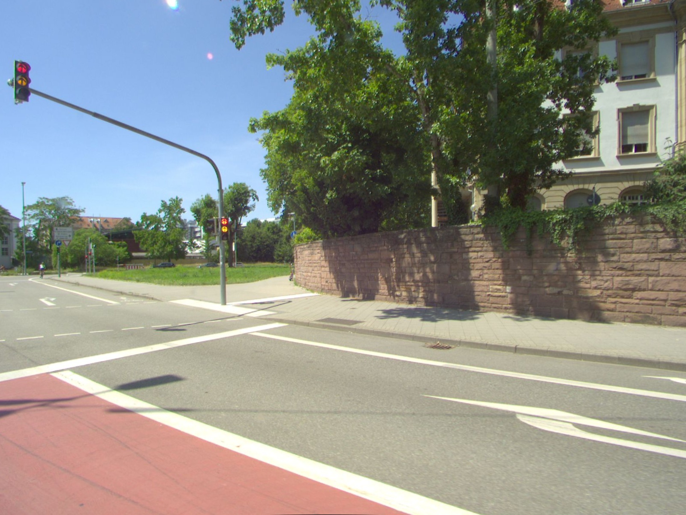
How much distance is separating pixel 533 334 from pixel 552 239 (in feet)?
9.29

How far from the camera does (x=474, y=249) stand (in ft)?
39.2

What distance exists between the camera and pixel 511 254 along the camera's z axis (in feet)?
36.8

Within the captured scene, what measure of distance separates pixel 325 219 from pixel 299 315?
5.08 meters

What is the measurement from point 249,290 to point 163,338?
12.5m

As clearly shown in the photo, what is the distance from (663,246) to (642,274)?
2.19 feet

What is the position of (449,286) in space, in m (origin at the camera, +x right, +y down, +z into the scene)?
(3.14, 0.83, 12.61)

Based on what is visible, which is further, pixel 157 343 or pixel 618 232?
pixel 618 232

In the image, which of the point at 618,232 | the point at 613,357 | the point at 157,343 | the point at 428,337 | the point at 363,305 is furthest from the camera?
the point at 363,305

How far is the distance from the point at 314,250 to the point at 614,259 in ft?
41.8

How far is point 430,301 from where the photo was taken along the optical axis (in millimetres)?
13133

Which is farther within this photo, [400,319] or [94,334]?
[400,319]

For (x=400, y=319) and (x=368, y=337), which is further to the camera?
(x=400, y=319)

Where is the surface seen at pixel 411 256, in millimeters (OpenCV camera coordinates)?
(2193, -34, 13724)

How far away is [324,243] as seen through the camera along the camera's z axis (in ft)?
61.3

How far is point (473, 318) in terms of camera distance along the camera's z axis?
10.7 m

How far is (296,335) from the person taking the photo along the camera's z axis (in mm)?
9252

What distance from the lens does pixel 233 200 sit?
53167mm

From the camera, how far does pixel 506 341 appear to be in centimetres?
819

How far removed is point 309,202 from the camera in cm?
1611

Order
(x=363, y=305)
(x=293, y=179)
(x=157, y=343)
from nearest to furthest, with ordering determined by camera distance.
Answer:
(x=157, y=343) < (x=363, y=305) < (x=293, y=179)

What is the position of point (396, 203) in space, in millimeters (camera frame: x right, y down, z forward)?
(2061, -2025, 16544)

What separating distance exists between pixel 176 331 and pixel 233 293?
1058cm
